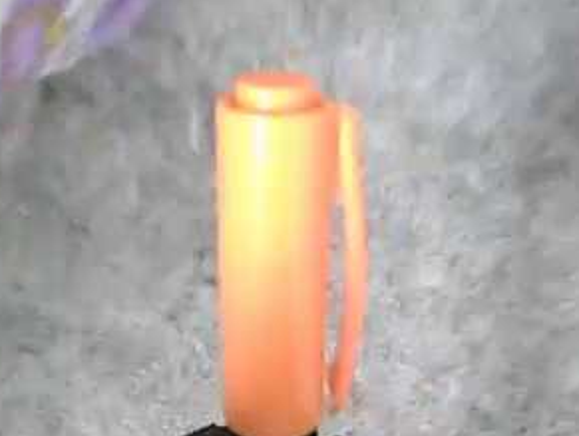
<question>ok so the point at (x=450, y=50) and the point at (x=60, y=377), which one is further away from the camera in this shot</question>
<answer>the point at (x=60, y=377)</answer>
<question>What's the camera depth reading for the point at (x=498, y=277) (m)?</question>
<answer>approx. 0.205 meters</answer>
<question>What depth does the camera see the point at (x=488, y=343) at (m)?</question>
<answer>approx. 0.210 meters</answer>
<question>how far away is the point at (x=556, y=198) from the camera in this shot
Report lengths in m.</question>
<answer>approx. 0.198 meters</answer>
